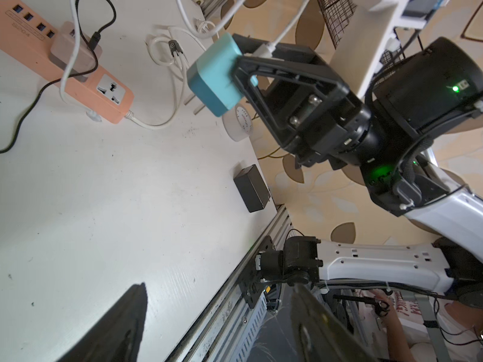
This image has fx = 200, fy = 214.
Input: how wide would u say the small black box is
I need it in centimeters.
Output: about 7.3 centimeters
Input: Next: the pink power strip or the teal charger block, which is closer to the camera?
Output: the teal charger block
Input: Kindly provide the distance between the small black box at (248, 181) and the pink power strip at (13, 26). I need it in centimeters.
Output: about 45.1 centimeters
